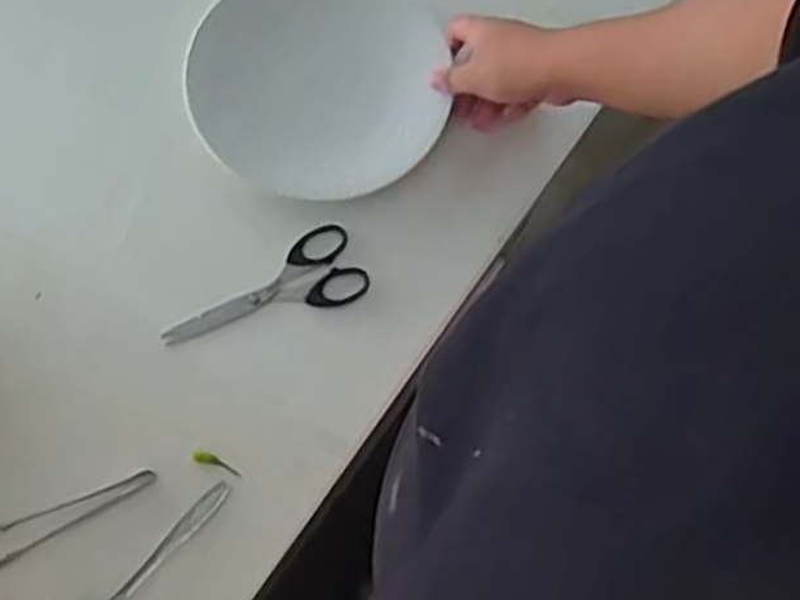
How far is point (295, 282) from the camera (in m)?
0.713
